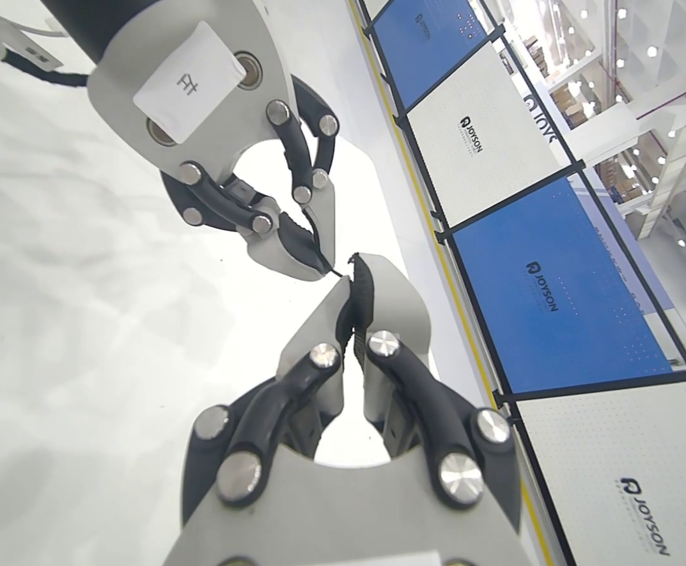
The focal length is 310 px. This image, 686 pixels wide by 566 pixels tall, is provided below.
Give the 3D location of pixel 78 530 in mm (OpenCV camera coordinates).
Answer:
(-155, 145, 176)

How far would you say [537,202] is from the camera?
6.505 feet

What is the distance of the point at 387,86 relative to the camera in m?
2.902

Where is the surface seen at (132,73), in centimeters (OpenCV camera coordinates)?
(-7.2, -7.3, 10.2)

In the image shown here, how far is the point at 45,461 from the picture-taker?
0.177 m

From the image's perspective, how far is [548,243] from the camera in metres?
1.935

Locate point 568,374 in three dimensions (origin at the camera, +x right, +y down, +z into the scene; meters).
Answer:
(1.513, 0.607, 1.836)

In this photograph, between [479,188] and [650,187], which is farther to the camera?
[650,187]

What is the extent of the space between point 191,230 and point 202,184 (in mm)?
197

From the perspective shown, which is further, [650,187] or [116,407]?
[650,187]

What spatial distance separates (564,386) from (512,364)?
33.3cm

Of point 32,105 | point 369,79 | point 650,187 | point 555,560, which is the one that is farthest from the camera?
point 650,187

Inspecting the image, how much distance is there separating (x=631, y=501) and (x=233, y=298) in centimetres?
243.0

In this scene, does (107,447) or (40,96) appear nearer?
(107,447)

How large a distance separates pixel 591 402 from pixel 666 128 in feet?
16.396

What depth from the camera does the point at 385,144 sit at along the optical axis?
2.347m

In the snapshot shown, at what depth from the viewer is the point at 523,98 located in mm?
2044

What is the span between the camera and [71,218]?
230mm

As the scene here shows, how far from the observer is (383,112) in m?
2.549

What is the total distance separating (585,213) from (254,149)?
224.4 cm

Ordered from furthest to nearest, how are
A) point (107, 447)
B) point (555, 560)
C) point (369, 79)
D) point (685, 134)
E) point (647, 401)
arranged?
point (685, 134)
point (369, 79)
point (555, 560)
point (647, 401)
point (107, 447)

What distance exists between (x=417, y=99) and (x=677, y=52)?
458.9cm

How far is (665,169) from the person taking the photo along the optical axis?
13.514ft
